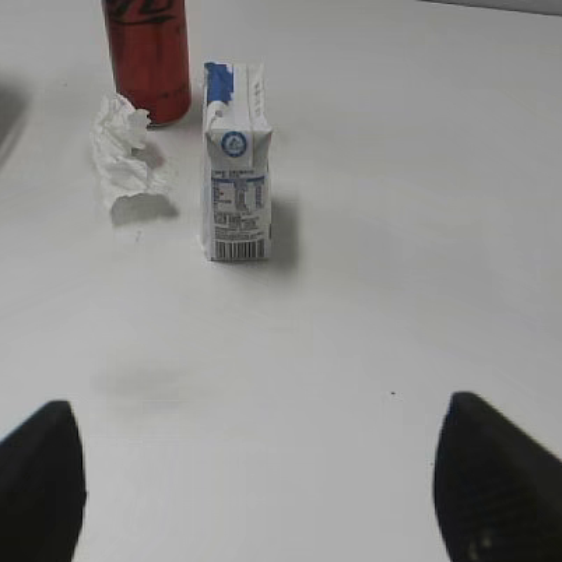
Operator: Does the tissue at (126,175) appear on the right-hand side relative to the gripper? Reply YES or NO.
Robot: NO
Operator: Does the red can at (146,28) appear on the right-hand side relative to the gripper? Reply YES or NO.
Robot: NO
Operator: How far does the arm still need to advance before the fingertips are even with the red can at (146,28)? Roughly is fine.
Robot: 16 in
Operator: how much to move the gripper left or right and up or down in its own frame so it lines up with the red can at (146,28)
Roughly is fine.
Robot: left: 3 in, up: 2 in
